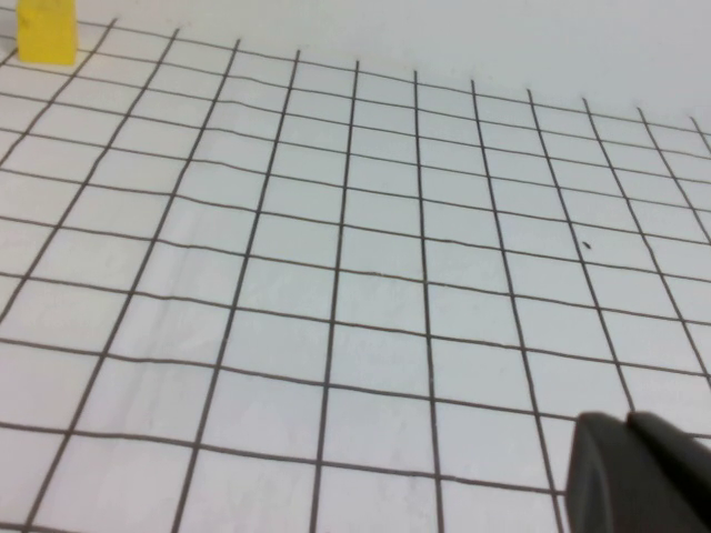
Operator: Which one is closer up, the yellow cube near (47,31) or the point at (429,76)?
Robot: yellow cube near (47,31)
